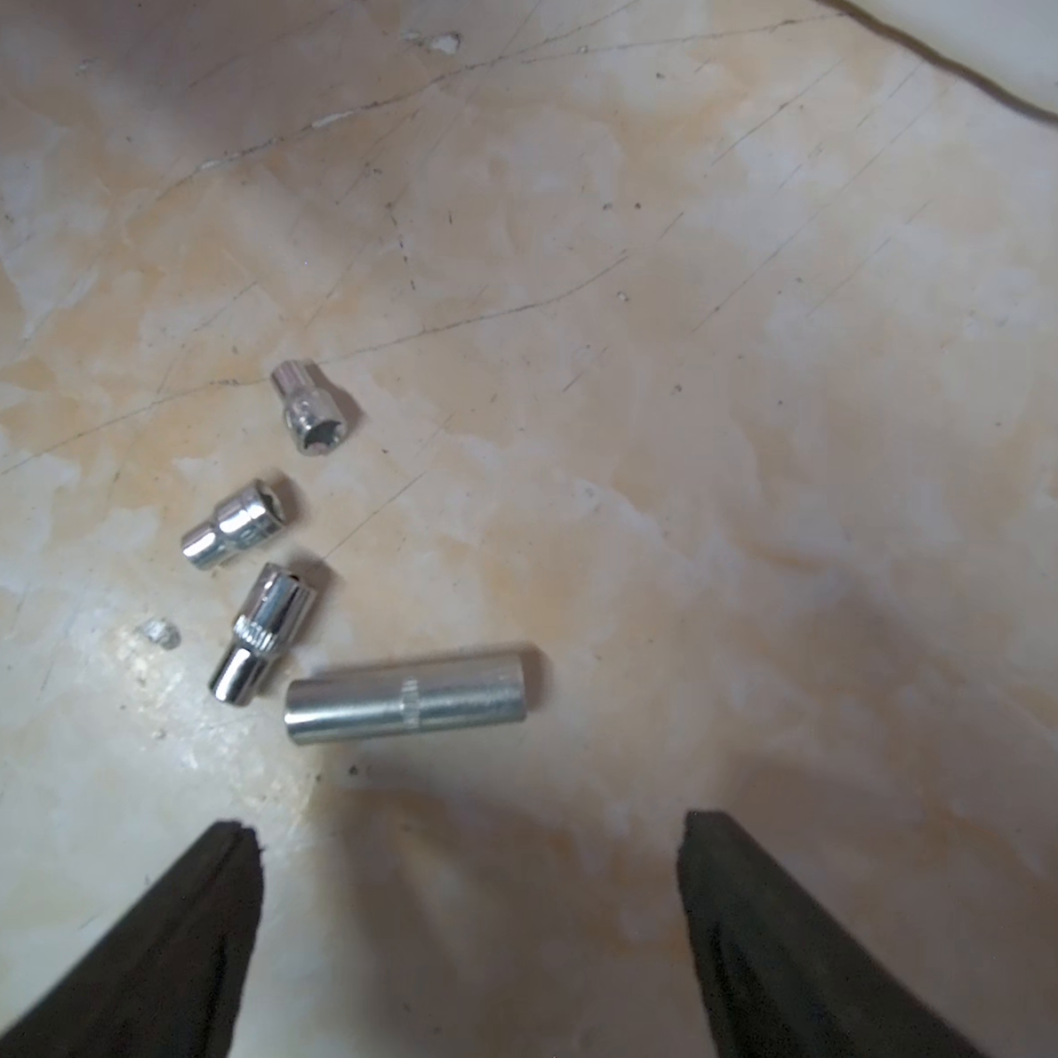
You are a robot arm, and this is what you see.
Direction check: does moving the long socket at (448, 694) to the wide chrome socket at (282, 597) mean going left or right in the image?
left
To be centred horizontally in the shot, must the short socket at (317, 424) move to the right or to the left?
right
As seen in the frame, should the short socket at (317, 424) be carried up or down to reach the wide chrome socket at (282, 597)?
down
Toward the short socket at (317, 424), does the long socket at (448, 694) need to move up or down in the image?
up
